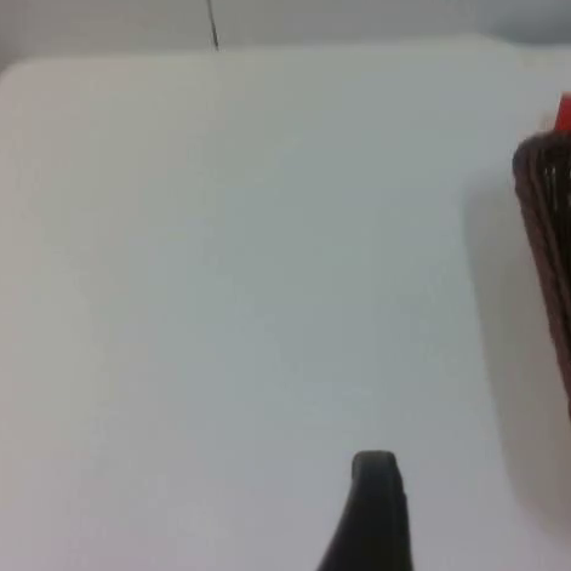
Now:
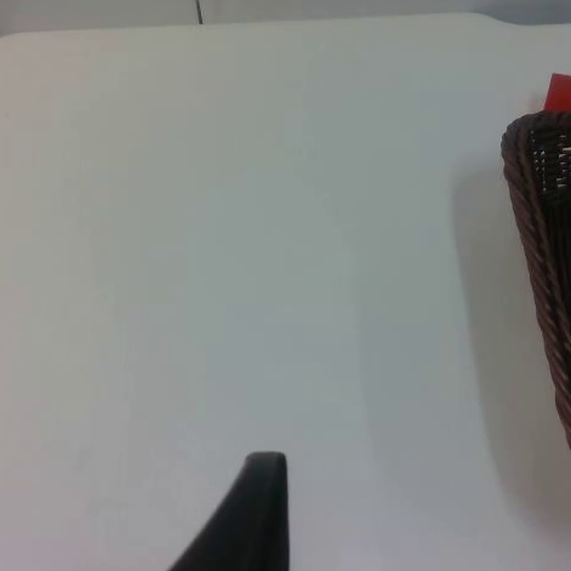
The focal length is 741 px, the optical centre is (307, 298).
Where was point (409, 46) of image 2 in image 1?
[421, 67]
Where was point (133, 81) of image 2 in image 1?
[154, 104]
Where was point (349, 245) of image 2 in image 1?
[366, 261]
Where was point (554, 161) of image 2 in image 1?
[565, 179]
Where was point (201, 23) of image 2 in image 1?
[216, 47]
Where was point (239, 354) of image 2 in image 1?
[260, 368]
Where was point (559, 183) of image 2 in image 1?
[570, 200]
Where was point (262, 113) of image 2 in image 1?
[279, 134]
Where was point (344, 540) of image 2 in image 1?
hidden
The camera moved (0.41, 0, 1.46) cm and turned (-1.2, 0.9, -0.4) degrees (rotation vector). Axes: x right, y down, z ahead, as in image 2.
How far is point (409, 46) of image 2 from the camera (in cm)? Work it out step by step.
In image 1: (421, 67)
Lens distortion: small
With the camera's turn undone = (421, 67) rotated by (1.2, -0.9, 0.4) degrees = (412, 51)
Parallax in y = 51 - 46 = 5 px, too small to triangulate
Depth: about 69.8 cm
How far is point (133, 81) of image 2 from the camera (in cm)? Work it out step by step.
In image 1: (154, 104)
Lens distortion: small
With the camera's turn undone = (154, 104) rotated by (1.2, -0.9, 0.4) degrees = (142, 86)
Parallax in x = 142 - 133 = 9 px, too small to triangulate
Depth: about 67.4 cm
